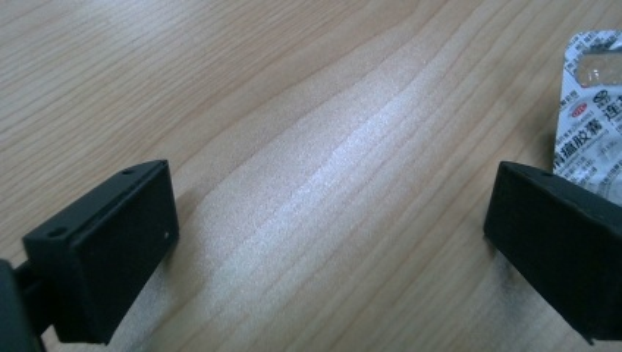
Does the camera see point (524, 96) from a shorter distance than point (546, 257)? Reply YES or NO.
NO
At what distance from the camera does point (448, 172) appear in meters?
around 0.106 m
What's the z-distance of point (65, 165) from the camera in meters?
around 0.105 m
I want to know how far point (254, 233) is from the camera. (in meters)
around 0.098 m
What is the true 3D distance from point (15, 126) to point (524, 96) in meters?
around 0.182 m
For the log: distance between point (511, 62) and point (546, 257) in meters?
around 0.088 m
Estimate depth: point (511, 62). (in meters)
around 0.124 m
